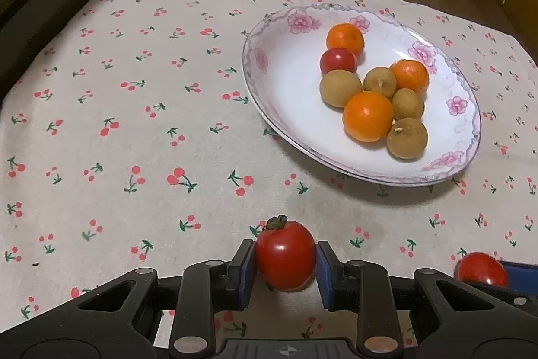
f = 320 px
The span of the red tomato @ (284, 246) from edge to edge is 0.03 m.
